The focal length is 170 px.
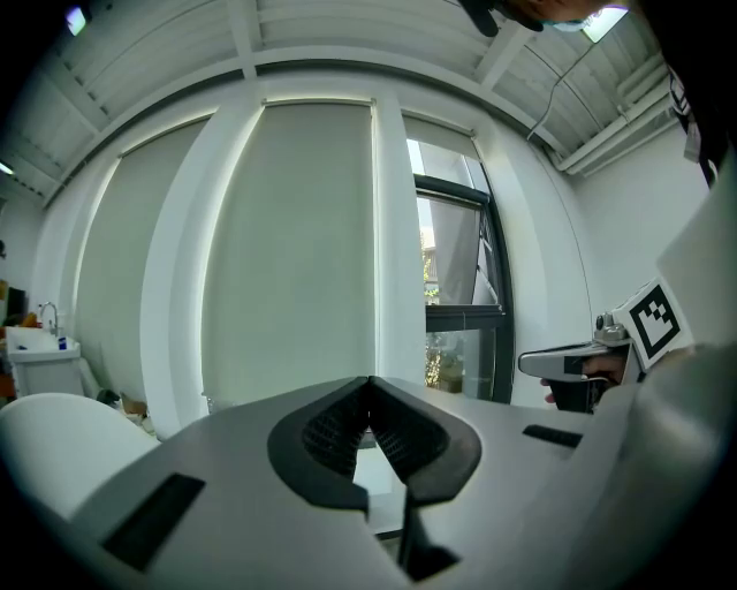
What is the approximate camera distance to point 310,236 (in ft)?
2.459

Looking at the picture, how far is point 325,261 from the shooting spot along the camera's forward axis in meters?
0.749

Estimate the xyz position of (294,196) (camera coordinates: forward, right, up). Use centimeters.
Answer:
(75.7, -36.6, 48.4)

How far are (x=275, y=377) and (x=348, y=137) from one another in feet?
4.466

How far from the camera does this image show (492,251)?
3.479 ft

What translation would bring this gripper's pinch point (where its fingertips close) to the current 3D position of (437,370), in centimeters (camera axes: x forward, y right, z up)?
(102.4, 48.0, -49.0)

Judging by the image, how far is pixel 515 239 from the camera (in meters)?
0.949

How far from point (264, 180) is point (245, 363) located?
91.0 cm

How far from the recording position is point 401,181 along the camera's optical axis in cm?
63.6

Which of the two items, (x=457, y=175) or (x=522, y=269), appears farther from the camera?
(x=457, y=175)

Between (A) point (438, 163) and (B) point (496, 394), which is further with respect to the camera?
(A) point (438, 163)

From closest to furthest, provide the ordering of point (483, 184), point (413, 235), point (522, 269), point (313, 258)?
1. point (413, 235)
2. point (313, 258)
3. point (522, 269)
4. point (483, 184)

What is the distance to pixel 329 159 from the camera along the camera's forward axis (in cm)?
81.1

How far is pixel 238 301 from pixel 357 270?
55.0cm

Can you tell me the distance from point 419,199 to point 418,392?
1291 millimetres

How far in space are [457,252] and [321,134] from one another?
1.187 m

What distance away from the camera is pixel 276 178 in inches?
29.60

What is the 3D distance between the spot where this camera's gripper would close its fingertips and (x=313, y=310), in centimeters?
65.4

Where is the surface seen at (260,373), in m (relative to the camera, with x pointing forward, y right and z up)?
(0.649, -0.467, -0.347)

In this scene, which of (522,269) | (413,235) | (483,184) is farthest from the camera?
(483,184)

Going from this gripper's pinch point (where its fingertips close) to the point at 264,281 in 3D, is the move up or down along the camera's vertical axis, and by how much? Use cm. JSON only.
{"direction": "up", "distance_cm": 10.8}

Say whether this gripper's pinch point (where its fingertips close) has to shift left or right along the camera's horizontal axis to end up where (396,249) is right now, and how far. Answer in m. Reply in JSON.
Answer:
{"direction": "right", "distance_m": 0.091}

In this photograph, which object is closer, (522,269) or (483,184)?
(522,269)

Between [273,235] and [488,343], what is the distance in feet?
4.894

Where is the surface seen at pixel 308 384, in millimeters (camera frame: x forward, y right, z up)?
(678, -259, -388)

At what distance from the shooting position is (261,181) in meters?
0.736

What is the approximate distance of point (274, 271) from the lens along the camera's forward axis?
70.7cm
